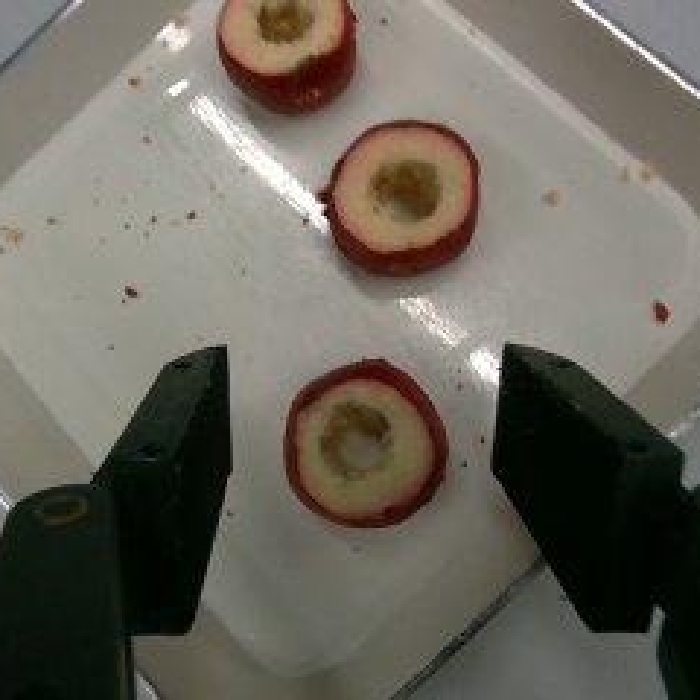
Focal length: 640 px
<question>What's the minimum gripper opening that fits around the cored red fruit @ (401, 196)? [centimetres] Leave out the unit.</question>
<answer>2.8</answer>
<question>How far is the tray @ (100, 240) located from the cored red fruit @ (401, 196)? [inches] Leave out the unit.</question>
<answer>2.8</answer>
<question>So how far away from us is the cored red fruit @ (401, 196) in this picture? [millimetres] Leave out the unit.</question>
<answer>123</answer>
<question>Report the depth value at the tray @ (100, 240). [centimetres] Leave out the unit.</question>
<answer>14.7</answer>
